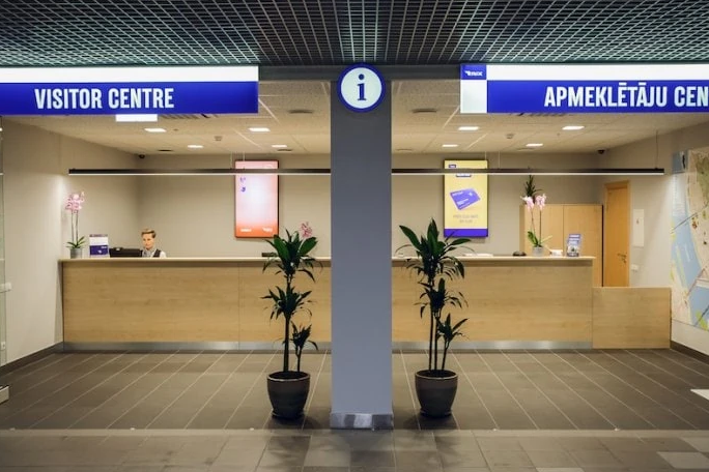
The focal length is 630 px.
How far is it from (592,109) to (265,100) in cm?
291

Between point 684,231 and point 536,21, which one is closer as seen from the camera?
point 536,21

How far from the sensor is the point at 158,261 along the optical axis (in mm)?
7805

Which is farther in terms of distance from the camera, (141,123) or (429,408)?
(141,123)

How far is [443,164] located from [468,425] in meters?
6.78

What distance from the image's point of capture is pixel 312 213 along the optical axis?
11172 millimetres

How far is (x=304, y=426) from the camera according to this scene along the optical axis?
485 cm

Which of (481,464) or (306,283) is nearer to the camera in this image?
(481,464)

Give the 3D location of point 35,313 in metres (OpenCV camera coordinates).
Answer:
(-3.66, 0.89, 7.26)

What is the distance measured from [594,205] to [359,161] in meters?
7.04

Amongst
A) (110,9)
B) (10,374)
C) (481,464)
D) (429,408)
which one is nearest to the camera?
(110,9)

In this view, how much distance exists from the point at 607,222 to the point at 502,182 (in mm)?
1869

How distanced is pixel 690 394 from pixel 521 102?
3.36m

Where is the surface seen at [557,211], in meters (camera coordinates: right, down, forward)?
(3.43, -0.41, 10.63)

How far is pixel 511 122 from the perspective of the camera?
715 cm

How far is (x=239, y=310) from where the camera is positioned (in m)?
7.76

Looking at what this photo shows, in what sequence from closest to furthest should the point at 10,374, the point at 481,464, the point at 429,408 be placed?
the point at 481,464 → the point at 429,408 → the point at 10,374

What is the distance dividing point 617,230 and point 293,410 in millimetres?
6957

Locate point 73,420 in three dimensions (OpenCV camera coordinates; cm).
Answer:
(-224, 148, 503)

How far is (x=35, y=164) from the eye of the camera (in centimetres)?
737

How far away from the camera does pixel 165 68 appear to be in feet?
14.5

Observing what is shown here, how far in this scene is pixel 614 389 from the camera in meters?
5.90

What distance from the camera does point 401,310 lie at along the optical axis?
7688mm
